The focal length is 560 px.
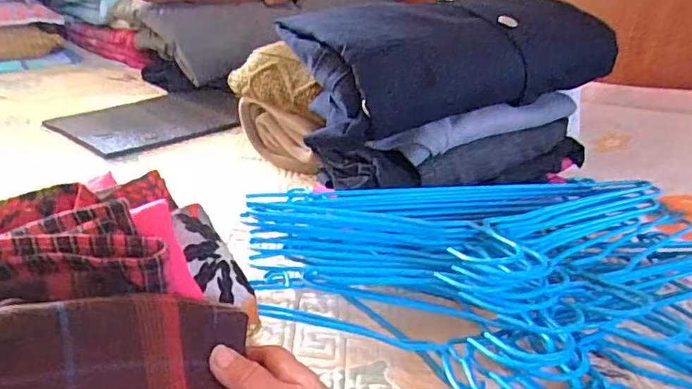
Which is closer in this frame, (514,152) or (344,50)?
(344,50)

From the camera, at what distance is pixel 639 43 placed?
3.427 ft

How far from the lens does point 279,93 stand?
75.5cm

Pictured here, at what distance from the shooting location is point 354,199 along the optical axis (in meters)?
0.58

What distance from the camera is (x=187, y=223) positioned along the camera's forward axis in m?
0.42

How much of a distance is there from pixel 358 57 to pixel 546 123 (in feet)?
0.93

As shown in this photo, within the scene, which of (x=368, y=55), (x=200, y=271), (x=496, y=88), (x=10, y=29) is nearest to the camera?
(x=200, y=271)

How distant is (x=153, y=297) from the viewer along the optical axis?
0.31m

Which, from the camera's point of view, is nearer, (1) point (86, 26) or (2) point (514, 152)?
(2) point (514, 152)

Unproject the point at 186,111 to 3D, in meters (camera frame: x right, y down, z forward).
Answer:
(-0.303, -0.157, 1.063)

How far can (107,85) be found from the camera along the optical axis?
126.5 centimetres

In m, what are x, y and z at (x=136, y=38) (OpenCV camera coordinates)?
(-0.501, -0.372, 1.344)

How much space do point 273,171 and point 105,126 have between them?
362mm

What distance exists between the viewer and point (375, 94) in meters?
0.54

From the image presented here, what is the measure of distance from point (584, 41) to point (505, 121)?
14.3 centimetres

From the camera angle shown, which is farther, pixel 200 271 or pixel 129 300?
pixel 200 271

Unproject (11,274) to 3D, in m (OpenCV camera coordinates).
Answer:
(-0.177, 0.042, 0.296)

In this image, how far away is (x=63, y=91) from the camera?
122.4 centimetres

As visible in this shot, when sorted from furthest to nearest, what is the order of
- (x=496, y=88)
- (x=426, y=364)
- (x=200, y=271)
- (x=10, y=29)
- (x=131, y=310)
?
(x=10, y=29)
(x=496, y=88)
(x=426, y=364)
(x=200, y=271)
(x=131, y=310)

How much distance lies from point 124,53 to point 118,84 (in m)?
0.16

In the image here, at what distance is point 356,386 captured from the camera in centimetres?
44.5

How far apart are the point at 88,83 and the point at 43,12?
0.31 meters

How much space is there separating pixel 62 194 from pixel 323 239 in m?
0.24
